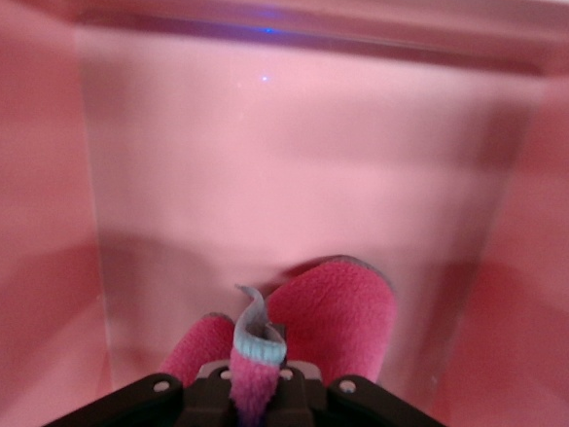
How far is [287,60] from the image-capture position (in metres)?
0.174

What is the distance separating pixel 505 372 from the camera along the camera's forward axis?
200mm

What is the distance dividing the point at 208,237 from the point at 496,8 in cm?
16.5

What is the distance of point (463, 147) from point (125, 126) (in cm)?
17.1

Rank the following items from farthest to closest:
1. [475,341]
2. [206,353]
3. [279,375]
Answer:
1. [475,341]
2. [206,353]
3. [279,375]

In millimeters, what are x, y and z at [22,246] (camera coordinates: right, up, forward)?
(-104, -13, 151)

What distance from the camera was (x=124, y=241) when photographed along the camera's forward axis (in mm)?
209

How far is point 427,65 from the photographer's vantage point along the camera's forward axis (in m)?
0.176

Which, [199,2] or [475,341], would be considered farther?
[475,341]

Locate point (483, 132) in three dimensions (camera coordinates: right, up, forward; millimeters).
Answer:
(103, 42, 191)

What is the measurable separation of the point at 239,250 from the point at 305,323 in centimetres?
5.7

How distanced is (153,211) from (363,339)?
125 mm

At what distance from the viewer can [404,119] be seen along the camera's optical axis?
18.7 centimetres

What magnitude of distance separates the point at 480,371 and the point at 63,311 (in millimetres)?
231

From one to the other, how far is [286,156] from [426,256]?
0.102 metres

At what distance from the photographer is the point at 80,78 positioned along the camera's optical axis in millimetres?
174

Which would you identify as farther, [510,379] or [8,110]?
[510,379]

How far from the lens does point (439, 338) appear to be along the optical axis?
244 mm

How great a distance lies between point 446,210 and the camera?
208 mm

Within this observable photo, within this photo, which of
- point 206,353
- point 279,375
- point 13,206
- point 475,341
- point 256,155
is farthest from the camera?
point 475,341

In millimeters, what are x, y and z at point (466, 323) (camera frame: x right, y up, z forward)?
(115, -69, 234)

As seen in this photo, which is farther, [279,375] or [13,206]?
[13,206]

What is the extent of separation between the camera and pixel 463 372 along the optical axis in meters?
0.235
